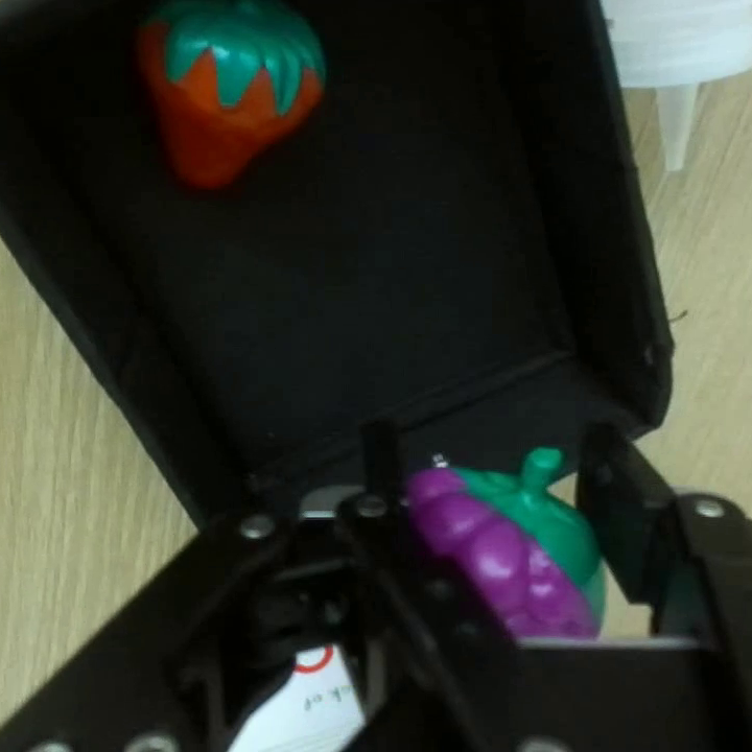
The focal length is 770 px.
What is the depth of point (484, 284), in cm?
26.0
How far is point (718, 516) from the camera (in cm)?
12.4
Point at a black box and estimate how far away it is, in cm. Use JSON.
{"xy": [406, 283], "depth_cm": 25.4}
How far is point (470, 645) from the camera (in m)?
0.09
